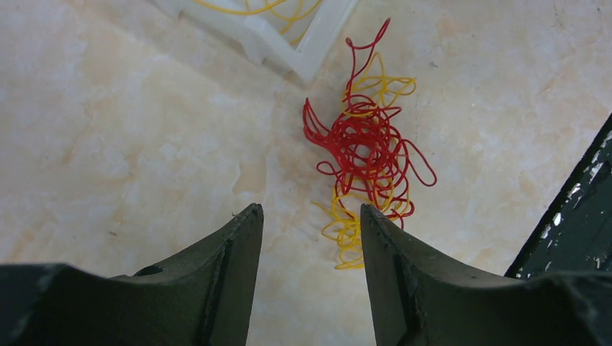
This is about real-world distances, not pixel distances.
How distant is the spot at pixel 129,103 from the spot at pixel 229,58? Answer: 101 mm
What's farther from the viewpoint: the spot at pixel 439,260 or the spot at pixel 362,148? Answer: the spot at pixel 362,148
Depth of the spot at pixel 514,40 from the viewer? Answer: 295 mm
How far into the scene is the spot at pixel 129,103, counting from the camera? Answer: 285 mm
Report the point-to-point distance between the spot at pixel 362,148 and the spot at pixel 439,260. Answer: 203 mm
